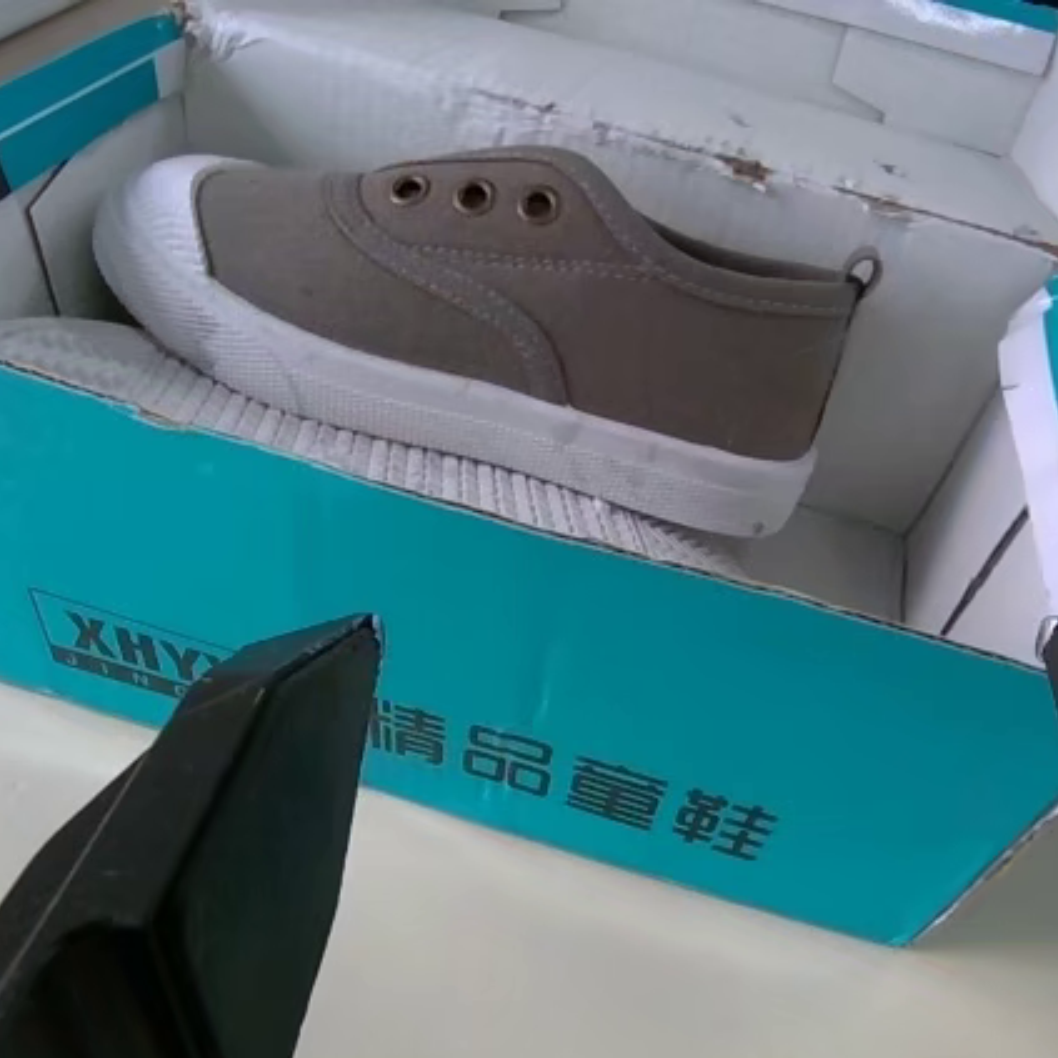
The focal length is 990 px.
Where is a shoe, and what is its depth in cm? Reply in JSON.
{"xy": [473, 306], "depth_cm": 18.5}
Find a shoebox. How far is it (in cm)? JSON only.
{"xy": [814, 736], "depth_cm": 14.6}
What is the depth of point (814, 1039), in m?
0.177
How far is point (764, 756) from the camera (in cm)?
15.2
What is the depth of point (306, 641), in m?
0.091
